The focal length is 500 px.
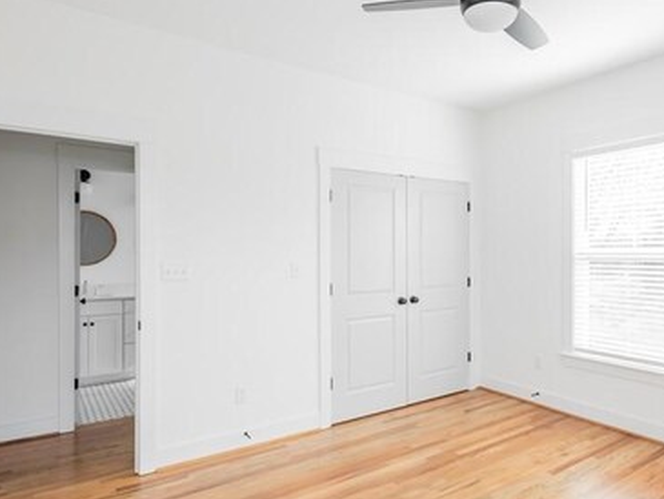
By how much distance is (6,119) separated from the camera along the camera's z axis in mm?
3024

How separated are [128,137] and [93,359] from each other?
3.24 m

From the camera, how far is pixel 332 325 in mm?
4018

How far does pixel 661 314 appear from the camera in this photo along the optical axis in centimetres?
327

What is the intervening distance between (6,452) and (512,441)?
3.47 m

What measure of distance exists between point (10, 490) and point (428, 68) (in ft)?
12.4

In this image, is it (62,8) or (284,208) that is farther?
(284,208)

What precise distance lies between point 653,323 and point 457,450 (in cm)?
169

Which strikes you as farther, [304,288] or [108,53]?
[304,288]

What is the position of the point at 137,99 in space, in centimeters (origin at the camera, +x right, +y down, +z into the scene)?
(-116, -92, 337)

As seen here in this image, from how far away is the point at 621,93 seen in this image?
3510mm

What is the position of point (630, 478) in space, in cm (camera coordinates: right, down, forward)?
(178, 136, 273)

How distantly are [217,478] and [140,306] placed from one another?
1.14 metres

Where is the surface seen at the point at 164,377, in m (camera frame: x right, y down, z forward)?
(-1.02, 0.82, 3.40)

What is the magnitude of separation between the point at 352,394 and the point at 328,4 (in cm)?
281

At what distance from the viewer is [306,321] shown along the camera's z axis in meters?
3.89

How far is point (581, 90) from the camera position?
3818 millimetres

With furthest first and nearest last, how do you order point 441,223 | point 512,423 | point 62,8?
point 441,223 → point 512,423 → point 62,8

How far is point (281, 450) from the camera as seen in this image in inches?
139

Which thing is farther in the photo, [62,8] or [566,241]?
[566,241]

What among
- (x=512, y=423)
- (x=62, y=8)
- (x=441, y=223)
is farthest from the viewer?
(x=441, y=223)

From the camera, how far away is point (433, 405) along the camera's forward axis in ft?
14.3

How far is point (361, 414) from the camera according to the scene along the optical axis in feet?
13.5
